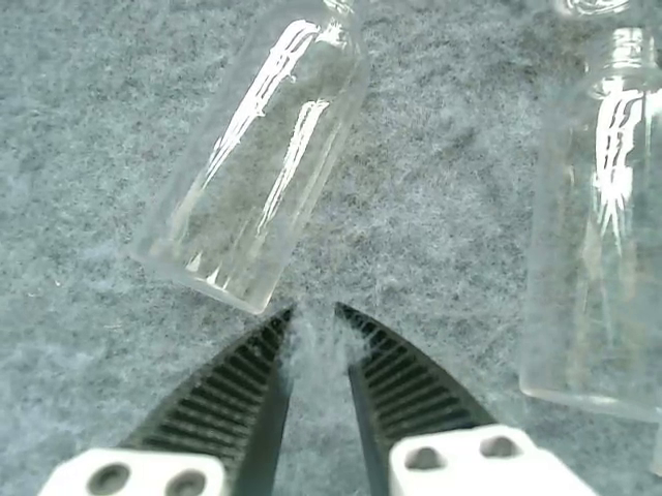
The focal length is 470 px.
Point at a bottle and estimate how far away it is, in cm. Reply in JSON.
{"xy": [592, 345], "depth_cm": 14.3}
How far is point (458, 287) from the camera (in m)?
0.15
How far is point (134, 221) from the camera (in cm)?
16.4
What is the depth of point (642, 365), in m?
0.14
